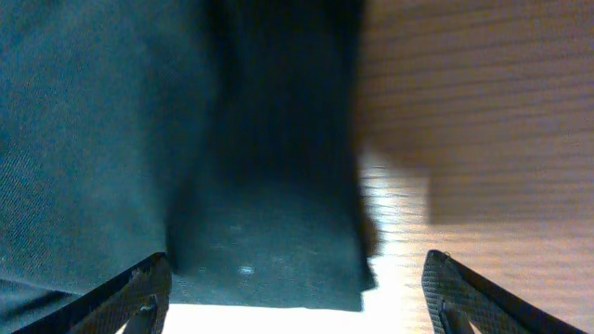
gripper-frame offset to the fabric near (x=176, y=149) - 4.2 cm to the left, 3.1 cm up, 2.9 cm forward
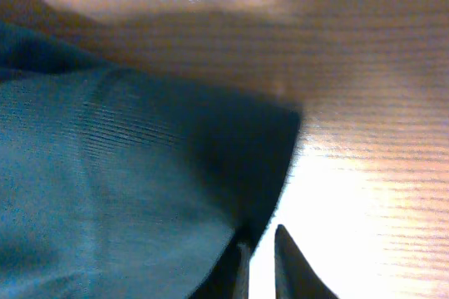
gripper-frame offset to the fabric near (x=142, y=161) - 6.2 cm to the left, 0.6 cm up, 5.4 cm forward
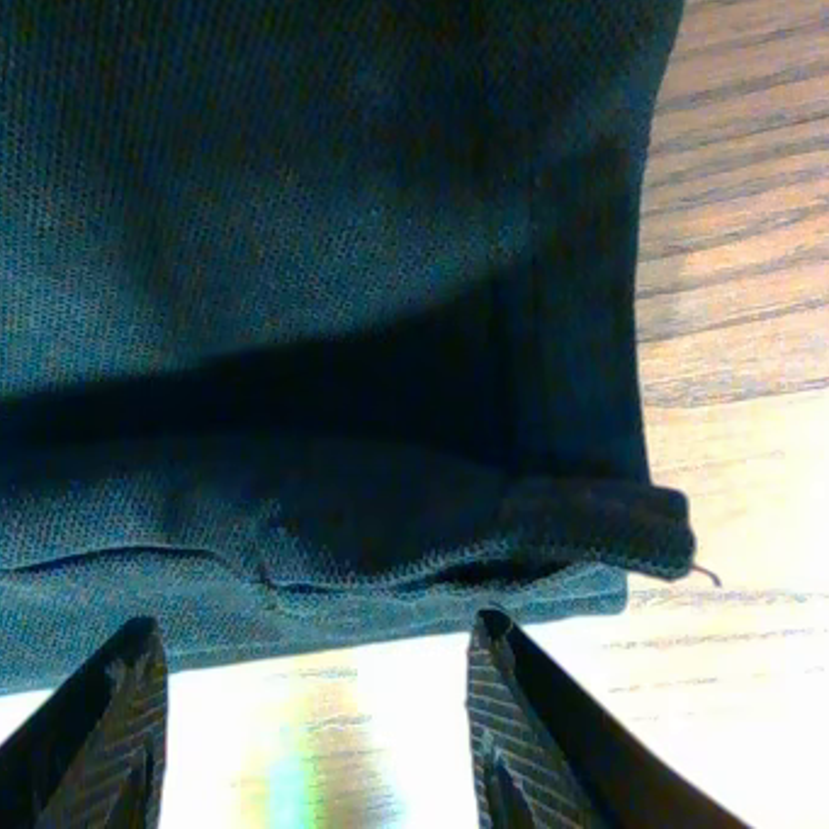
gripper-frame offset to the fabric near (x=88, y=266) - 3.1 cm to the left, 4.1 cm up, 3.4 cm forward
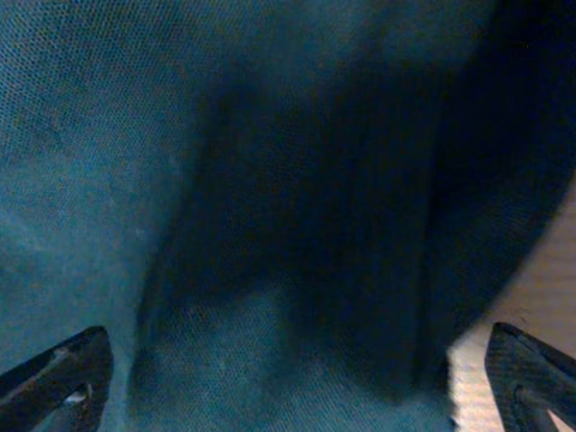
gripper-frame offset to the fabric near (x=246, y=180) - 1.4 cm to the left, 3.3 cm up, 3.6 cm forward
